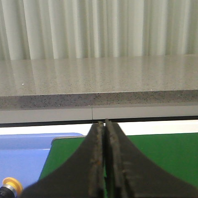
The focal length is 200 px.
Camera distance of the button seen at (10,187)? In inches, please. 13.8
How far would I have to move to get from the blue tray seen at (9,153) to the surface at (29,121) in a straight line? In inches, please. 5.6
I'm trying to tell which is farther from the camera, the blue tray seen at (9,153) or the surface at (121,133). blue tray seen at (9,153)
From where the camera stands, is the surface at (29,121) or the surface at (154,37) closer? surface at (29,121)
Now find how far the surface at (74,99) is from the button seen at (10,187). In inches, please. 10.9
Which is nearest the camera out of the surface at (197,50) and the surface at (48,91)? surface at (48,91)
